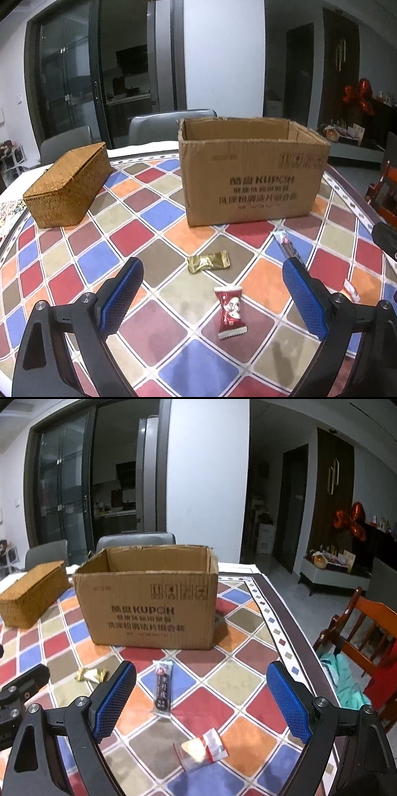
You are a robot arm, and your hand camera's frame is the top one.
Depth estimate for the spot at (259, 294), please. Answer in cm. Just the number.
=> 21.1
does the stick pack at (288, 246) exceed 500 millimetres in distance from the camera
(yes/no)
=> no
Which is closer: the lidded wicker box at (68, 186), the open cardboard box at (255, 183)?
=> open cardboard box
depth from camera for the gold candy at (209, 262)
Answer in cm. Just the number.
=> 25.0
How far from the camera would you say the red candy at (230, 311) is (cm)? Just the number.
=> 18.0
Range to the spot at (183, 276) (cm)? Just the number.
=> 24.3
